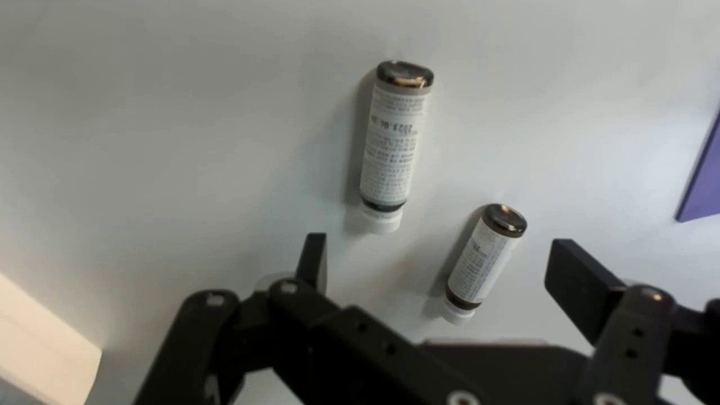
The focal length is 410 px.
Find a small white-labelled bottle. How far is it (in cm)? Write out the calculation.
Position in the image: (501, 226)
Opposite edges: (461, 255), (499, 274)
Span in pixels = sqrt((499 - 461)^2 + (274 - 255)^2) = 42 px
True span ≈ 2.4 cm
Distance from the camera = focal length * true span / span in pixels = 410 * 2.4 / 42 = 23.4 cm
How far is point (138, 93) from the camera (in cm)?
16.6
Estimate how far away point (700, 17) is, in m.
0.189
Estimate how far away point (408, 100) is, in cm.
16.2
